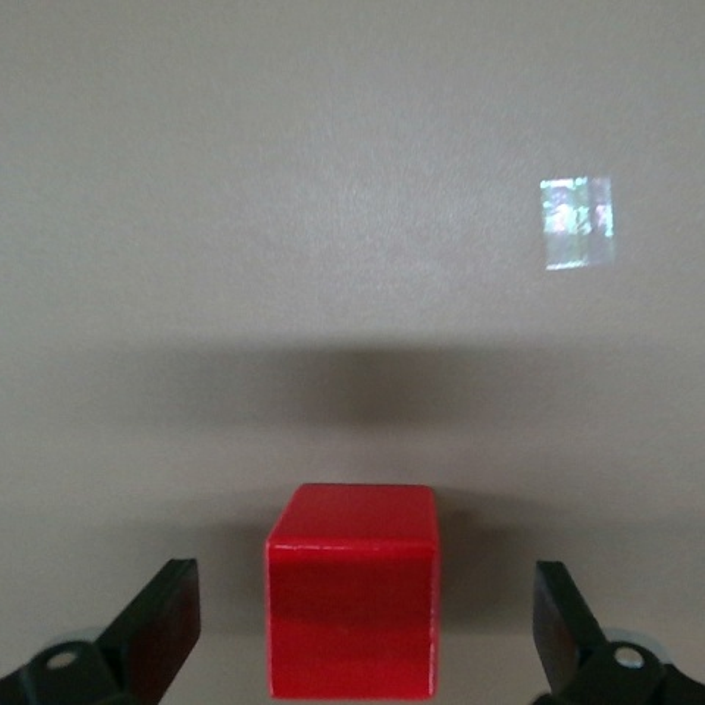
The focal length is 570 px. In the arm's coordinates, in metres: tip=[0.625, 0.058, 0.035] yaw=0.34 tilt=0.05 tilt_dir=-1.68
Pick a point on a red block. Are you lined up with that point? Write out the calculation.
Red block: pixel (351, 550)
Spot straight below the gripper: (368, 574)
Gap right in the image ~ -0.004 m
Gap up in the image ~ 0.011 m
Image right, in the arm's axes = (cos(yaw), sin(yaw)) = (cos(0.34), sin(0.34)) = (0.943, 0.333)
Image up, in the arm's axes = (-sin(yaw), cos(yaw)) = (-0.333, 0.943)
Move = gap right * image right + gap up * image up = -0.004 * (0.943, 0.333) + 0.011 * (-0.333, 0.943) = (-0.007, 0.009) m
New position = tip + move = (0.625, 0.058) + (-0.007, 0.009) = (0.618, 0.067) m
Length of the move = sqrt((-0.007)**2 + 0.009**2) = 0.011 m
Lined up (within 0.02 m)? 0.011 < 0.02, so yes
